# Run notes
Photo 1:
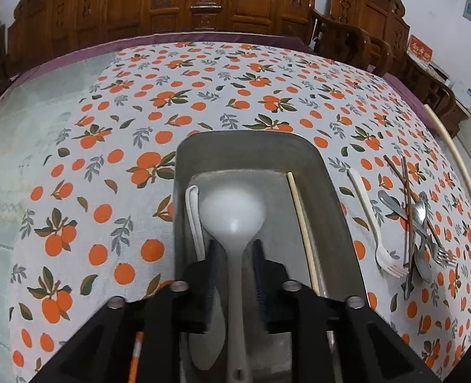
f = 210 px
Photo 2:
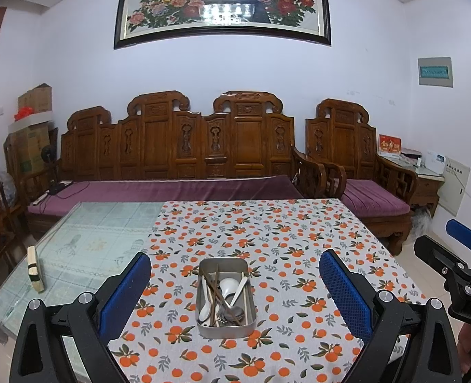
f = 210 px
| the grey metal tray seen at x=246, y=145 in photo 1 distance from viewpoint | 19.2 centimetres. |
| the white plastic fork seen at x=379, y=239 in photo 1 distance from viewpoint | 19.0 centimetres. |
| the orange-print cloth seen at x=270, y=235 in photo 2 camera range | 71.4 centimetres. |
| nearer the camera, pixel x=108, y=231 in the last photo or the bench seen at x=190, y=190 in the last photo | Pixel x=108, y=231 in the last photo. |
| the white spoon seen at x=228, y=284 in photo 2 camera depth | 48.2 centimetres. |
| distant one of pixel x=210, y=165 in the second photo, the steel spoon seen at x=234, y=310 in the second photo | Pixel x=210, y=165 in the second photo. |
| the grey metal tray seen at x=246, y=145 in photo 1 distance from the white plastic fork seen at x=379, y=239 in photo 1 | 17.8 centimetres. |
